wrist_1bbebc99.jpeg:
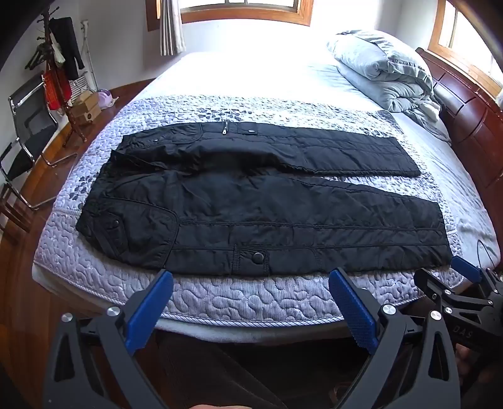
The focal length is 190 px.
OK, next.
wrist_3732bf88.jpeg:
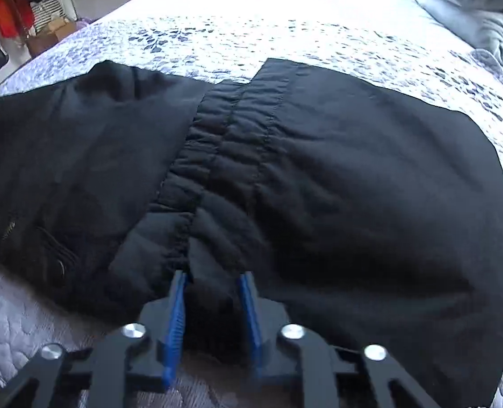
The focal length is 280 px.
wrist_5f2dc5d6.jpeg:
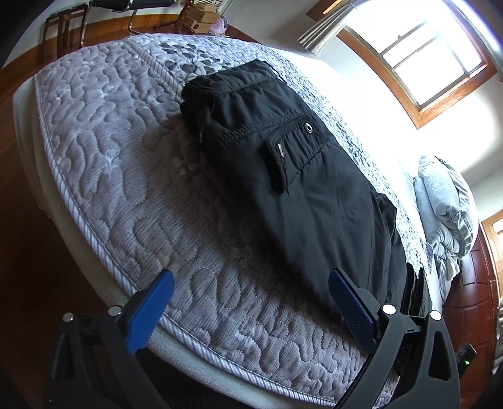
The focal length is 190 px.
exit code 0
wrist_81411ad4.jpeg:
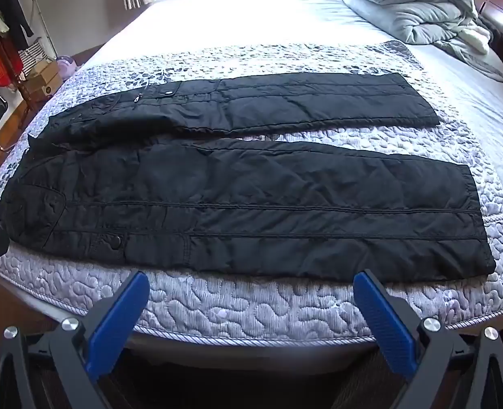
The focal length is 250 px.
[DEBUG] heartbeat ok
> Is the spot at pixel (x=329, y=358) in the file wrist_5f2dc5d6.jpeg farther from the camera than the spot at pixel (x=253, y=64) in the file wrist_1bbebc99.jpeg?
no
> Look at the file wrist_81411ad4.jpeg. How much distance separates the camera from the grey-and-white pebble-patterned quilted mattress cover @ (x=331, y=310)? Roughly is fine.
about 10 in
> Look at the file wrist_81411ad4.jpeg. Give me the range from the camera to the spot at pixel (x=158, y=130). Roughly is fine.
about 15 in
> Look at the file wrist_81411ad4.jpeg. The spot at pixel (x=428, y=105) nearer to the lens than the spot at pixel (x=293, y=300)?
no
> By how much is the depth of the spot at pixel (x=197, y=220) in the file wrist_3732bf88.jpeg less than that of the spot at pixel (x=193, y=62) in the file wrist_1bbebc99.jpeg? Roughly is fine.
35 in
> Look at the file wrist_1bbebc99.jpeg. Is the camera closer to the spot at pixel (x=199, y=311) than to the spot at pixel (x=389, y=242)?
yes
